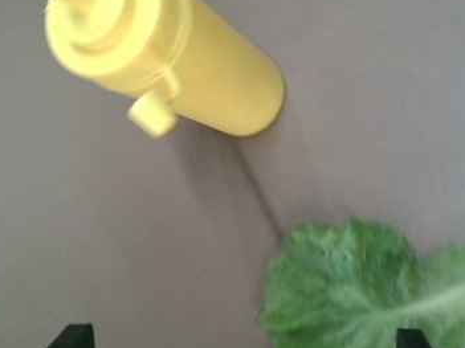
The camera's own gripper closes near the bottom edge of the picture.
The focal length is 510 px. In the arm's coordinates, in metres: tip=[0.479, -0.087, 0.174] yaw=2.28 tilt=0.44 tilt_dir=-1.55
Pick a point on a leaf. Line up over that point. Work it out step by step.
Leaf: pixel (387, 303)
Going straight down, the gripper lands at: (353, 289)
Error right in the picture ≈ 0.019 m
Error up in the picture ≈ -0.008 m
Picture right, in the arm's axes = (cos(yaw), sin(yaw)) = (cos(2.28), sin(2.28)) = (-0.651, 0.759)
Picture up, in the arm's axes = (-sin(yaw), cos(yaw)) = (-0.759, -0.651)
Move = error right × picture right + error up × picture up = 0.019 × (-0.651, 0.759) + (-0.008) × (-0.759, -0.651) = (-0.006, 0.020) m
Goal = tip + move = (0.479, -0.087) + (-0.006, 0.020) = (0.473, -0.067) m
Length of the move = √((-0.006)² + 0.020²) = 0.021 m
Already lined up (within 0.02 m)? 0.021 ≥ 0.02, so no
